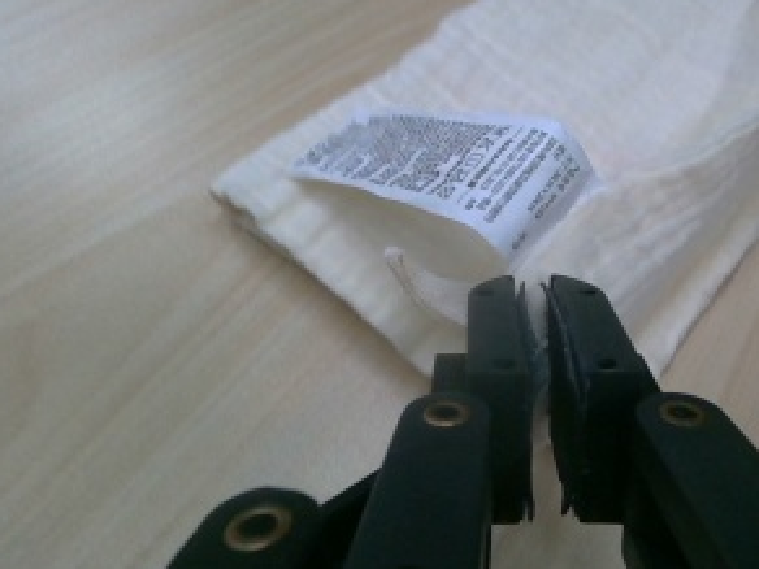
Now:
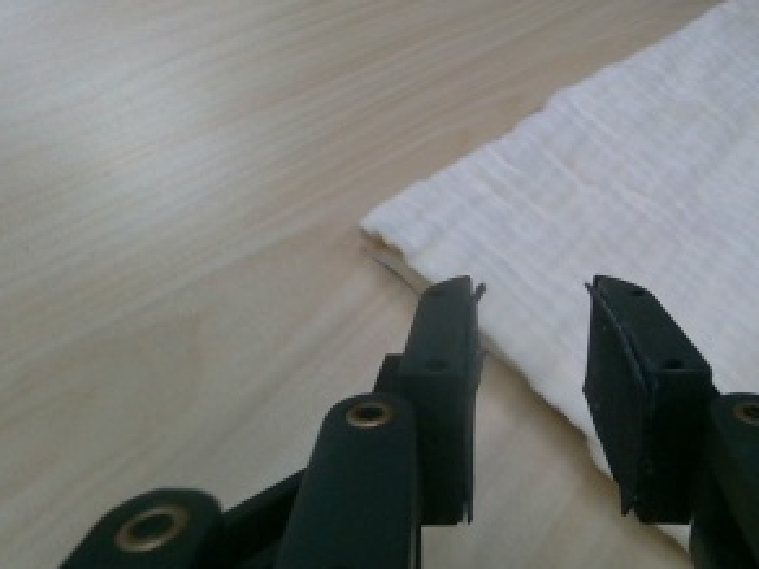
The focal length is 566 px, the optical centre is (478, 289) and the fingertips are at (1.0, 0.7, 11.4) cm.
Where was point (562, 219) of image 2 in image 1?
[450, 160]
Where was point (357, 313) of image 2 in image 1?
[225, 296]
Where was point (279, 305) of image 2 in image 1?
[130, 297]
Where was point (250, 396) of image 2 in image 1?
[97, 410]
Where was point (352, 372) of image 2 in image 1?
[220, 370]
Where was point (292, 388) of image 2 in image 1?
[146, 397]
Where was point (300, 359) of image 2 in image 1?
[157, 360]
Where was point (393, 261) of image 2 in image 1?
[253, 228]
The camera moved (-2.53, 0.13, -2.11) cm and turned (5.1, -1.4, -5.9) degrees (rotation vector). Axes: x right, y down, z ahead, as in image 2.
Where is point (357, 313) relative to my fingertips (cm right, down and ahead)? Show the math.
In image 1: (225, 296)
Lens distortion: small
Without the rotation = (225, 296) rotated by (-5.1, 1.4, 5.9) degrees = (239, 321)
Disparity in x = 239 - 357 = -118 px
Pixels from centre = 239 - 478 = -239 px
Depth = (focal length * move right - pixels from centre * move ahead) / disparity = (566 * (-2.53) - (-239) * (-2.11)) / (-118) = (-1431.98 - 504.29) / (-118) = -1936.27 / (-118) = 16.4 cm
Right of the camera = (x - centre x) * depth / focal length = (357 - 478) * 16.4 / 566 = -3.5 cm
Down from the camera = (y - centre y) * depth / focal length = (313 - 289) * 16.4 / 566 = 0.7 cm
Offset = (right, down, depth) - fingertips = (-3.5, 0.7, 16.4) - (1.0, 0.7, 11.4) = (-4.5, 0.0, 5.0) cm
If I closed now, would that point be between the fingertips? no
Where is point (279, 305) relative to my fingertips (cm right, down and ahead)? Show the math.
In image 1: (130, 297)
Lens distortion: small
Without the rotation = (130, 297) rotated by (-5.1, 1.4, 5.9) degrees = (146, 312)
Disparity in x = 146 - 279 = -133 px
Pixels from centre = 146 - 478 = -332 px
Depth = (focal length * move right - pixels from centre * move ahead) / disparity = (566 * (-2.53) - (-332) * (-2.11)) / (-133) = (-1431.98 - 700.52) / (-133) = -2132.5 / (-133) = 16.0 cm
Right of the camera = (x - centre x) * depth / focal length = (279 - 478) * 16.0 / 566 = -5.6 cm
Down from the camera = (y - centre y) * depth / focal length = (305 - 289) * 16.0 / 566 = 0.5 cm
Offset = (right, down, depth) - fingertips = (-5.6, 0.5, 16.0) - (1.0, 0.7, 11.4) = (-6.6, -0.2, 4.6) cm
If I closed now, would that point be between the fingertips? no
